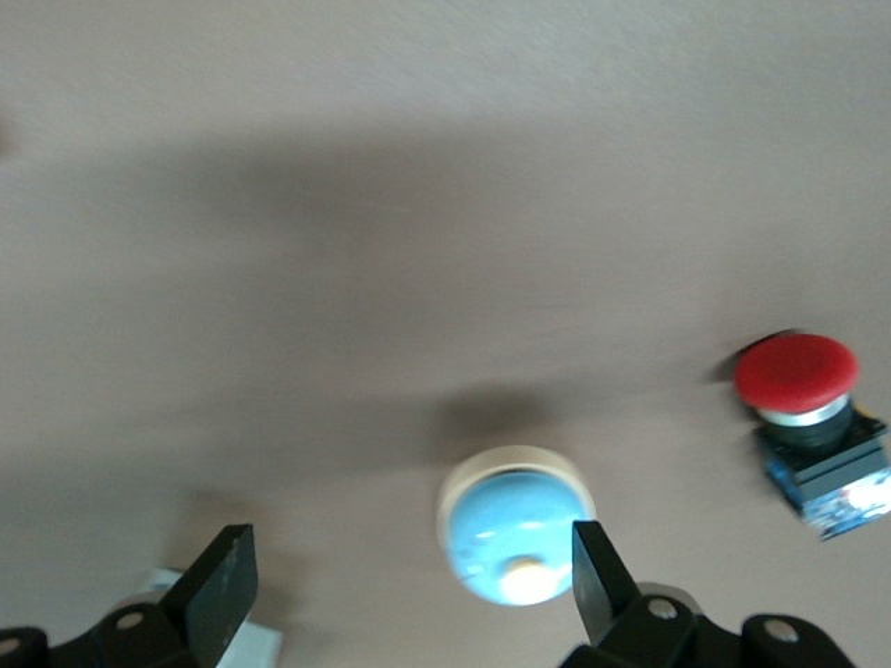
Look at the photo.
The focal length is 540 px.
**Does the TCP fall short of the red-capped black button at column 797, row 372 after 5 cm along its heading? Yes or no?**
no

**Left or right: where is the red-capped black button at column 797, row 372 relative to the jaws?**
right

